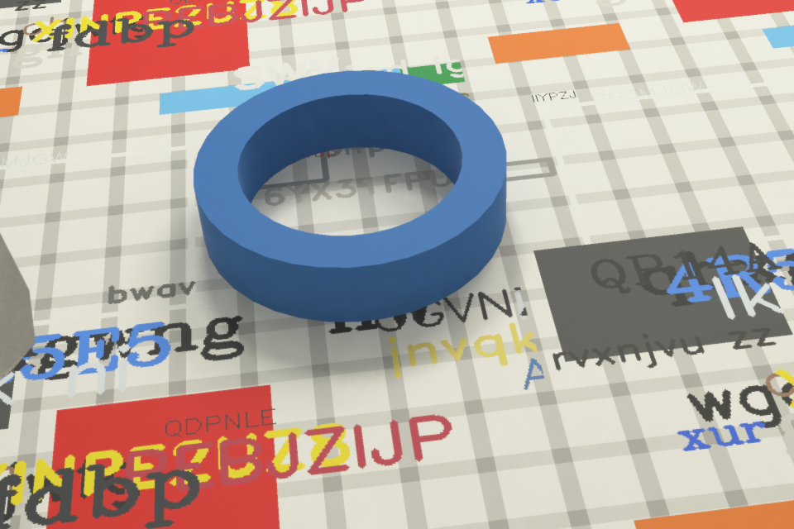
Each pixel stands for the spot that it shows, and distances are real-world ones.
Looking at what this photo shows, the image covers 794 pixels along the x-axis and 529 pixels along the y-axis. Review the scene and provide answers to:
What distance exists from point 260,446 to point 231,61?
0.202 meters

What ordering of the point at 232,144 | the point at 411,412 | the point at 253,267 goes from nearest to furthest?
the point at 411,412 → the point at 253,267 → the point at 232,144

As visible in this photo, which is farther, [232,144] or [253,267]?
[232,144]

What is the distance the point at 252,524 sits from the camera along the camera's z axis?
0.375 m

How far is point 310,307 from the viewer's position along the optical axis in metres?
0.429

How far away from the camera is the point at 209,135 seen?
46.8 centimetres

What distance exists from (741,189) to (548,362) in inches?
4.25

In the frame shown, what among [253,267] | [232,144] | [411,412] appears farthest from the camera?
[232,144]

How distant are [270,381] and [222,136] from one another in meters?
0.098

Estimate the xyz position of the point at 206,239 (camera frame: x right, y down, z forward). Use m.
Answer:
(-0.064, -0.008, 0.450)

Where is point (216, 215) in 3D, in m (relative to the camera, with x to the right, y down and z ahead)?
(-0.059, -0.016, 0.436)

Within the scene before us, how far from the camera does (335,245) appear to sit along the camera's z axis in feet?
1.385

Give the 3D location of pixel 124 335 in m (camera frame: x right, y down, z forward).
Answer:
(-0.088, 0.023, 0.432)

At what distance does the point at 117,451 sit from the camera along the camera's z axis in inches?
15.61

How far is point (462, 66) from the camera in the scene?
1.746 feet

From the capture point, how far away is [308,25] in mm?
559

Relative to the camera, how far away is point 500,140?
1.500 feet

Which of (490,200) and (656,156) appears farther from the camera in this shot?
(656,156)

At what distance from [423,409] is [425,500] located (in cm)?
3.4

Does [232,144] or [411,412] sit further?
[232,144]

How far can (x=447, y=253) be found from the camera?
0.425 meters

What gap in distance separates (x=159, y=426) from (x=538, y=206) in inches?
6.05

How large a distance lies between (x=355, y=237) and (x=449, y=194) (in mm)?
36
